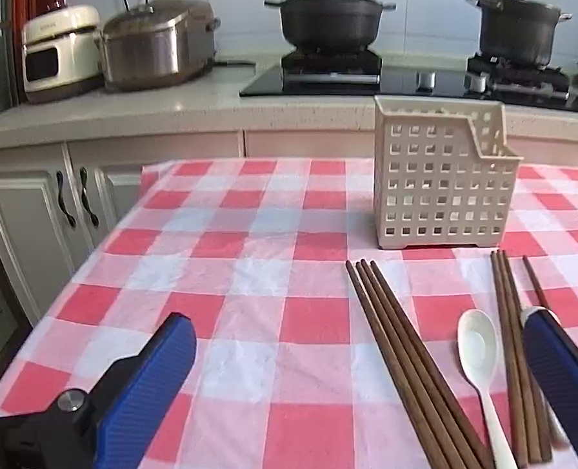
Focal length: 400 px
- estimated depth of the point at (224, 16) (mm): 1074
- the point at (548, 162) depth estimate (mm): 608
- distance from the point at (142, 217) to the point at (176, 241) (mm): 91
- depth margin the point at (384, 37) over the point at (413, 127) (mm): 711
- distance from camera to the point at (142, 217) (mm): 509
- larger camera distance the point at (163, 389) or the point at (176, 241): point at (176, 241)
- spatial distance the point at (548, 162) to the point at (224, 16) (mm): 983
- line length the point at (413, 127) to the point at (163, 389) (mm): 319
